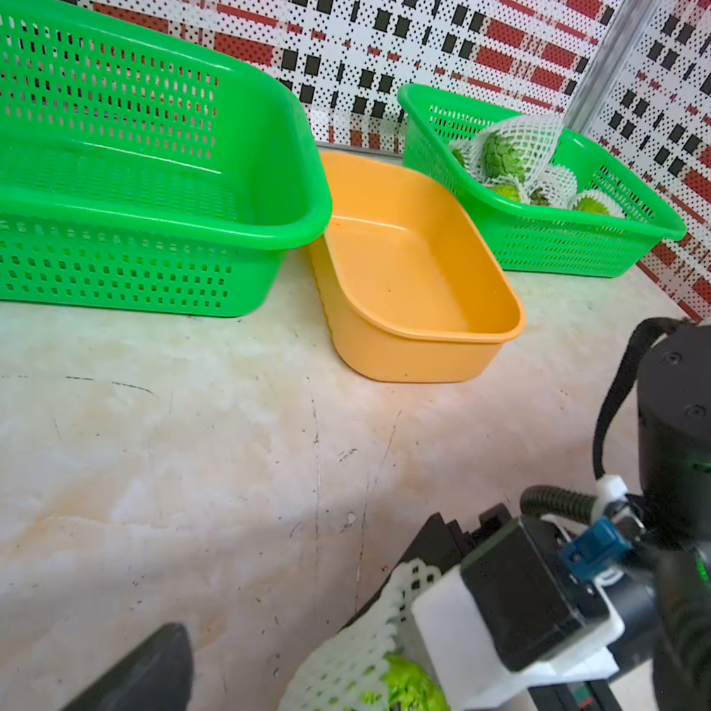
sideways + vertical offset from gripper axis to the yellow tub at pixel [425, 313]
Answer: Right by 0.5 centimeters, down by 6.4 centimeters
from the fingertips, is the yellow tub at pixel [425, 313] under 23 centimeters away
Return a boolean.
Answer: False
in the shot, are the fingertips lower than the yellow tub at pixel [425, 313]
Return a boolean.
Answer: True
